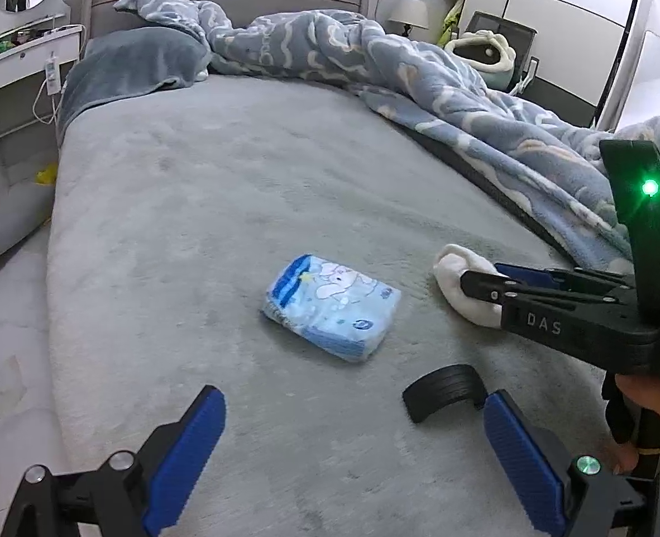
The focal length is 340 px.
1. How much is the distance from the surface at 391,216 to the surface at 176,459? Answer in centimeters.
about 28.5 centimeters
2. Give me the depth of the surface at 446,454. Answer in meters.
about 0.150 meters
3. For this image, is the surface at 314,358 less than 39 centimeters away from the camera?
yes
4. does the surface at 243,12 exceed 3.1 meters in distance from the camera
no
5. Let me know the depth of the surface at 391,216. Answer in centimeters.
about 32.2 centimeters
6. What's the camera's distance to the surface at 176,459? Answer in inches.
about 2.9 inches
